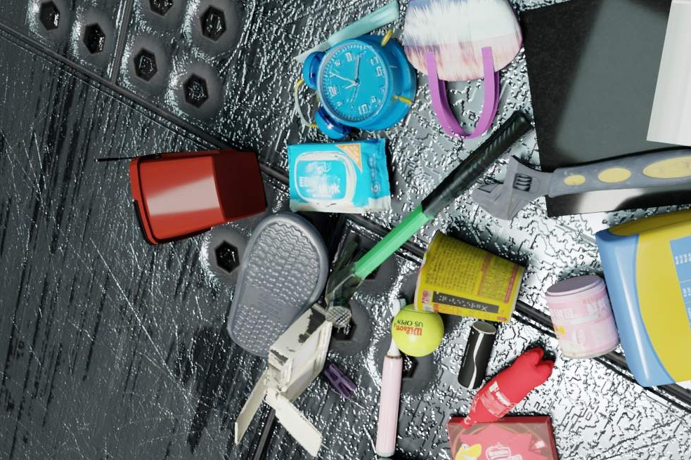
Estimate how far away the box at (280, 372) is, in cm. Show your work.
Edge pixels: (318, 303), (304, 449)
Physical size ≈ 18.4 cm
Size in the image = √((318 − 304)² + (449 − 303)²) = 147 px
Focal length ≈ 650 px
Depth = focal length × physical size / size in the image = 650 × 18.4 / 147 = 81.4 cm
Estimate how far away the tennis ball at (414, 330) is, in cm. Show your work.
Edge pixels: (391, 330), (444, 330)
Physical size ≈ 6.7 cm
Size in the image = 444 − 391 = 53 px
Depth = focal length × physical size / size in the image = 650 × 6.7 / 53 = 82.2 cm
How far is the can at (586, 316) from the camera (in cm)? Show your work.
Edge pixels: (571, 277), (592, 358)
Physical size ≈ 9.3 cm
Size in the image = √((592 − 571)² + (358 − 277)²) = 84 px
Depth = focal length × physical size / size in the image = 650 × 9.3 / 84 = 72.0 cm
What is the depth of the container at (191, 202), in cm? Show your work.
Edge pixels: (98, 159), (266, 208)
Physical size ≈ 23.6 cm
Size in the image = √((266 − 98)² + (208 − 159)²) = 175 px
Depth = focal length × physical size / size in the image = 650 × 23.6 / 175 = 87.7 cm
